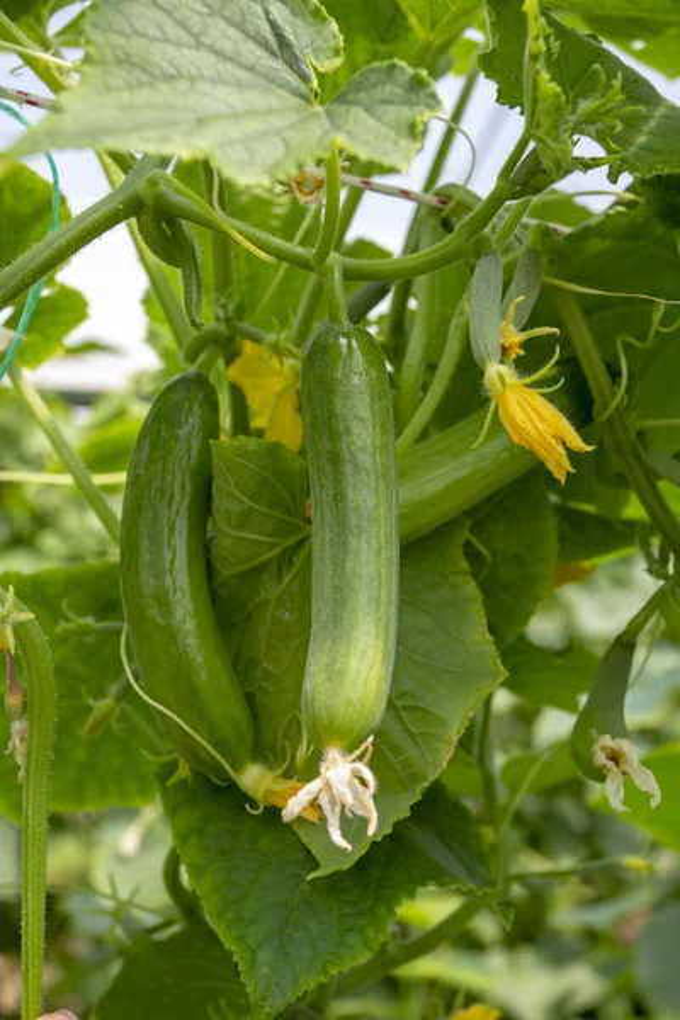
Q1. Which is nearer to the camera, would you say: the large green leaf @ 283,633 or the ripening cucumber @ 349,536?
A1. The ripening cucumber

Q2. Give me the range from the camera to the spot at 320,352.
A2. 0.692 m

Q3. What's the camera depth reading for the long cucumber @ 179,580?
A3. 0.751 m

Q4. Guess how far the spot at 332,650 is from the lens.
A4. 0.645 m

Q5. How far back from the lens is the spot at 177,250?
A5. 0.683 m

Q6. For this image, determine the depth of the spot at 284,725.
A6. 0.769 m

